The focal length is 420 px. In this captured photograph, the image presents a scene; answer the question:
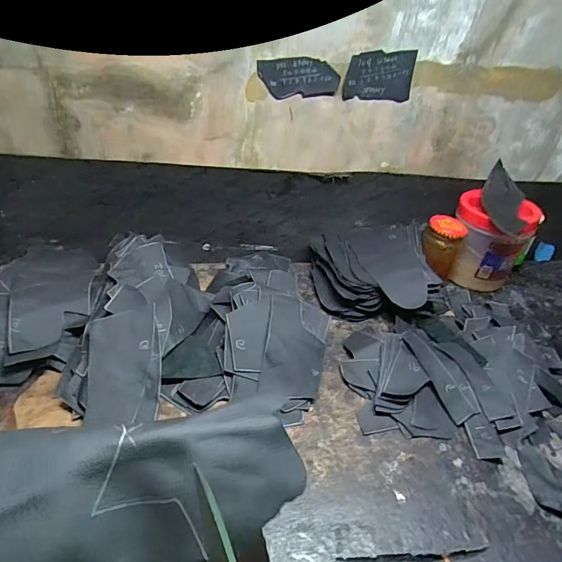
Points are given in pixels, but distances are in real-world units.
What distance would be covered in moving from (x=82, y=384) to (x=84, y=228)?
0.35m

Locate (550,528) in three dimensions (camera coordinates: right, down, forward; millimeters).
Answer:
(260, 239, 407)

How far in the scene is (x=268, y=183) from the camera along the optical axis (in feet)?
2.29

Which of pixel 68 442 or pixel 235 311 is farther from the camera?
pixel 235 311

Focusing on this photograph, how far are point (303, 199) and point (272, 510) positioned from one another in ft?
1.92

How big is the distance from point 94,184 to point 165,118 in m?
0.17

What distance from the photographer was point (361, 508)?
1.325 ft

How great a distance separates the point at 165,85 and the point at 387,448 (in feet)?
1.84

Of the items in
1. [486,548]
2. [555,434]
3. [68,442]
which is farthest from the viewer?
[555,434]

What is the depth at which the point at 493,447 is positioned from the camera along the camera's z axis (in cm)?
47.1

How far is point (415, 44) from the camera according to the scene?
609 mm

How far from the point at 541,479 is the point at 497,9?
0.61m

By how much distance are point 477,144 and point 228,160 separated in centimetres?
41.9

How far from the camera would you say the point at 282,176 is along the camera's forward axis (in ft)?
2.26

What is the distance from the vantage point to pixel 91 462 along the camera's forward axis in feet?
0.56

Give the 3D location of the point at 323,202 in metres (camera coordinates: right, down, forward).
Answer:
(0.073, -0.135, 0.724)

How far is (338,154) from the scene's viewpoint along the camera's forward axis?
2.289 ft

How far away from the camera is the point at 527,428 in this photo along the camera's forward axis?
0.49 meters

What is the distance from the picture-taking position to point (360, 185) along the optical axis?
2.334ft

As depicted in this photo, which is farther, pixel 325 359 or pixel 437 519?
pixel 325 359

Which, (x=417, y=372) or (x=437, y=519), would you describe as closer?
(x=437, y=519)

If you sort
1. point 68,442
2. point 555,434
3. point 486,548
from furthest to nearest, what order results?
point 555,434 > point 486,548 > point 68,442

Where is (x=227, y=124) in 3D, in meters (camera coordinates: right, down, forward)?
(-0.082, -0.239, 0.647)
